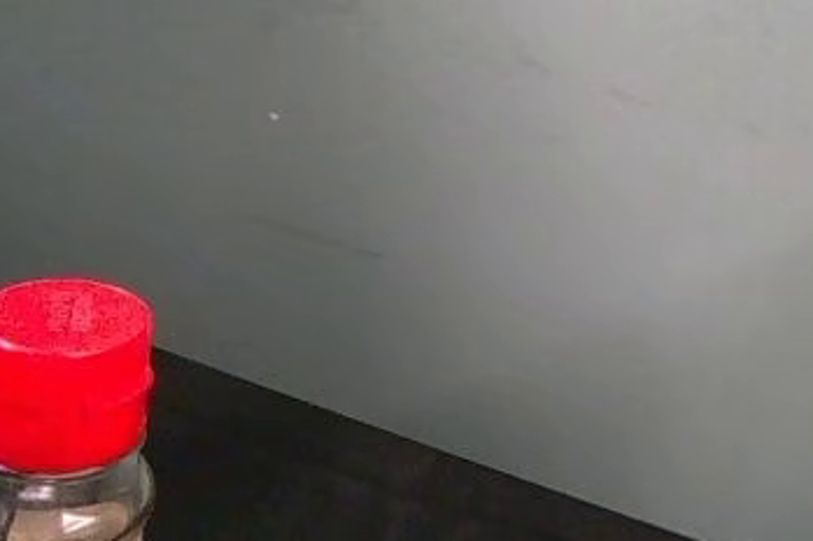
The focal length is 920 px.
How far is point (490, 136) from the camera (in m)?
0.685
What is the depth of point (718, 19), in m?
0.617
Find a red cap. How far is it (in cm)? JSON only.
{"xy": [61, 346], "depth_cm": 15.3}
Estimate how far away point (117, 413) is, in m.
0.162
